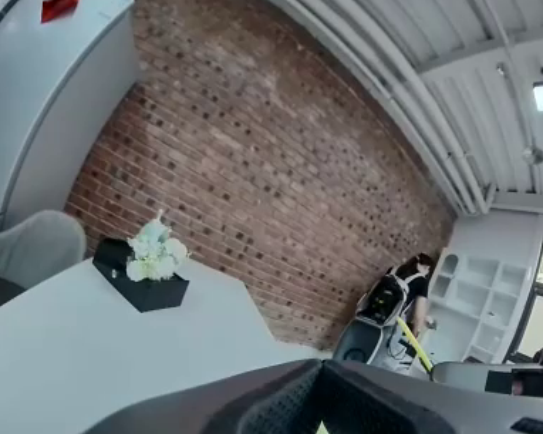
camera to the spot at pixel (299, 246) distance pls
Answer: 150 cm.
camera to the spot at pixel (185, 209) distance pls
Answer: 125 cm.
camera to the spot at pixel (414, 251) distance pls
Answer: 193 cm.
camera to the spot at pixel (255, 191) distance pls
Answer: 138 cm.
